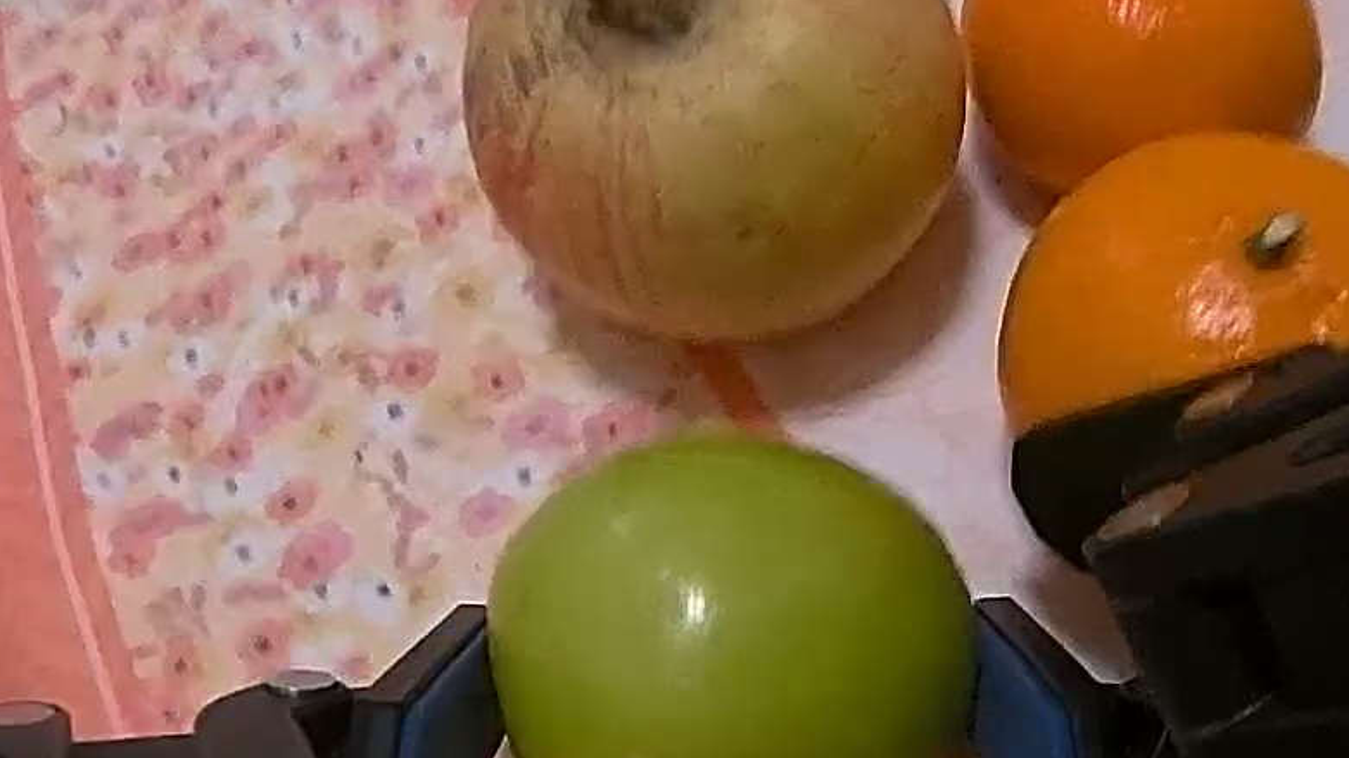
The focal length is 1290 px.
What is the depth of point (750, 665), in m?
0.124
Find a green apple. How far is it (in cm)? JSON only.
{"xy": [731, 674], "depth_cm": 12.4}
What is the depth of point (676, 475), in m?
0.137
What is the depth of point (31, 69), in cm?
27.7
